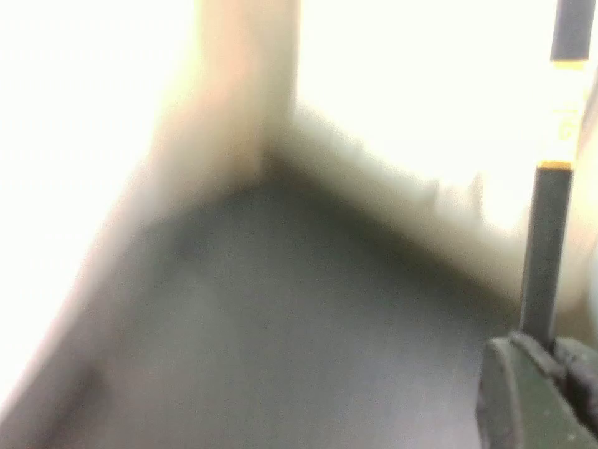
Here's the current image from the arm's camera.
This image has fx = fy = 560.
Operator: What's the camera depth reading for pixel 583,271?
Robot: Along the camera's viewing axis, pixel 583,271 is 29.4 centimeters out.
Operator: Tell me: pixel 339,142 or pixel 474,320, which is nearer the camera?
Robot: Between pixel 339,142 and pixel 474,320, the one closer to the camera is pixel 474,320.
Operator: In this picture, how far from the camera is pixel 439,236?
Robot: Pixel 439,236 appears at a camera distance of 31.7 centimeters.
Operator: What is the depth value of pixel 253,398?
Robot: In camera coordinates, pixel 253,398 has a depth of 29.6 centimeters.
